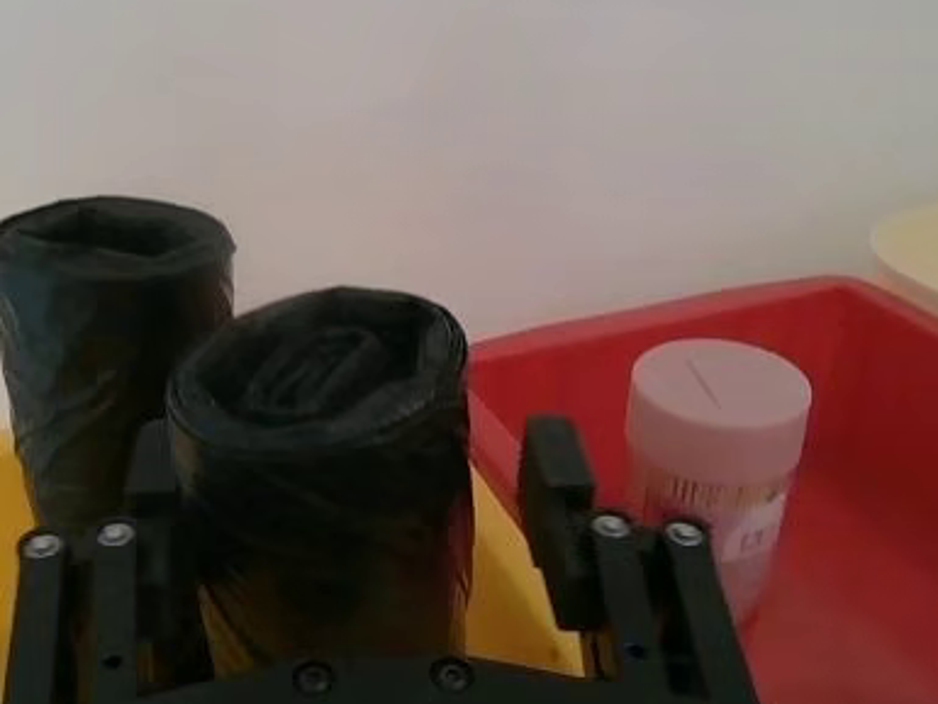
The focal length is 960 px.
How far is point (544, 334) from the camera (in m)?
0.371
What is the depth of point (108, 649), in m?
0.134
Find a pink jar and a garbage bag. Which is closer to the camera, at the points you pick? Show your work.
Pink jar: at (717, 408), depth ≈ 28.5 cm
Garbage bag: at (317, 412), depth ≈ 15.1 cm
Depths: 15.1 < 28.5
Closer: garbage bag
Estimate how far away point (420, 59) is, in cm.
36.4
